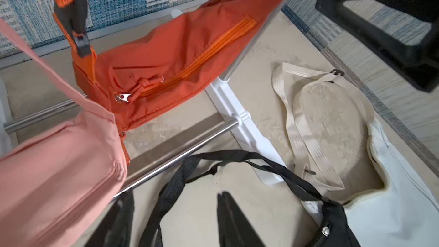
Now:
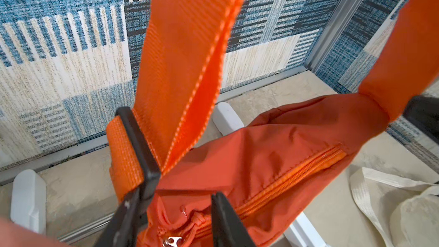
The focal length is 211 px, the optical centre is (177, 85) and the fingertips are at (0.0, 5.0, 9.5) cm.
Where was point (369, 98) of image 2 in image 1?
out of view
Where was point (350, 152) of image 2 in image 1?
[260, 20]
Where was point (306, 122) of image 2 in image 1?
[231, 0]
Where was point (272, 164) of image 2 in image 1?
[203, 37]
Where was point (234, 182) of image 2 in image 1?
[175, 57]
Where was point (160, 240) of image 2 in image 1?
[113, 96]
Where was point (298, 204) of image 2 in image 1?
[220, 64]
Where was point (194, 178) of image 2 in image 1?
[141, 56]
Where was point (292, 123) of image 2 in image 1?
[221, 3]
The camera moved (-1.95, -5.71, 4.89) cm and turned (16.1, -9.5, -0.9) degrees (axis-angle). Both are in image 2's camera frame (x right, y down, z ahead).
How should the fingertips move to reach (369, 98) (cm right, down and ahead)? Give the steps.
Match in image 1: out of view, so can't triangulate
Depth by eye: about 18.6 cm
Right of the camera: about 17.1 cm
Down from the camera: about 1.1 cm
Offset = (right, down, depth) - fingertips = (17.1, 1.1, 18.6) - (0.0, 5.0, 9.5) = (17.1, -3.9, 9.1) cm
Between the fingers? no
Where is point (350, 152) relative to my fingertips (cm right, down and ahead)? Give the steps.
Match in image 1: (260, 20)
Lens distortion: small, but non-square pixels can throw off triangulation
Depth by eye: about 19.2 cm
Right of the camera: about 15.9 cm
Down from the camera: about 5.8 cm
Offset = (right, down, depth) - fingertips = (15.9, 5.8, 19.2) - (0.0, 5.0, 9.5) = (15.9, 0.8, 9.7) cm
Between the fingers? no
